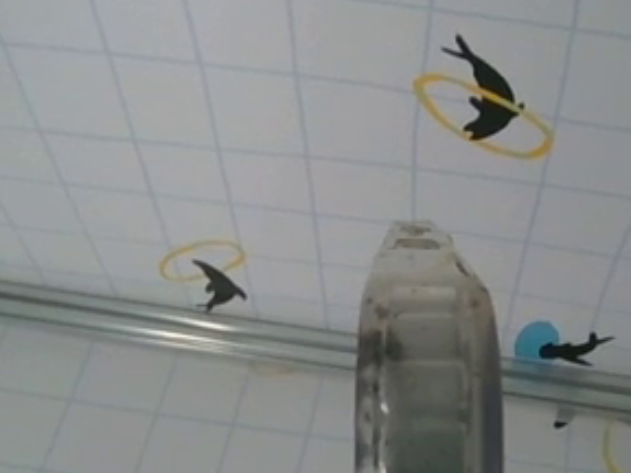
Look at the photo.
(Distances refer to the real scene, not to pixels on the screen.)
**Please estimate how far the point at [279, 272] lies from the point at [259, 257].**
Around 1.0 in

**Where along the depth axis is the point at [259, 257], counting from the camera?**
Around 31.5 in

**Give the depth of the point at [16, 93] relative to the camera.**
Around 27.7 in

**Can you see whether the point at [204, 469] or the point at [108, 90] is farther from the camera?**
The point at [204, 469]

**i need the depth for the point at [279, 272]**
Around 32.0 in

**Work out how far the point at [537, 312] is from the camera's viewpoint.**
Around 30.2 in

